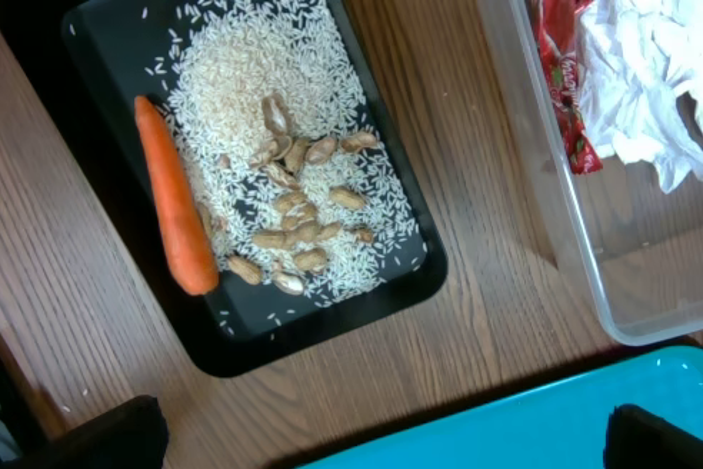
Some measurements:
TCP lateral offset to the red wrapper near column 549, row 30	Right: 9.6 cm
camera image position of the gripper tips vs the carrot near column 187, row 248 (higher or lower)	Lower
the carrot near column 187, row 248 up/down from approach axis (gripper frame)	Down: 5.7 cm
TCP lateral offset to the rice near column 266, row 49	Left: 7.8 cm
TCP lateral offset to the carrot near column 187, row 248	Left: 13.3 cm
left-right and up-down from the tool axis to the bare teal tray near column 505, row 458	Right: 9.7 cm, down: 24.6 cm
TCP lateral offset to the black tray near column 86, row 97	Left: 19.7 cm
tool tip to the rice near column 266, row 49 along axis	25.5 cm
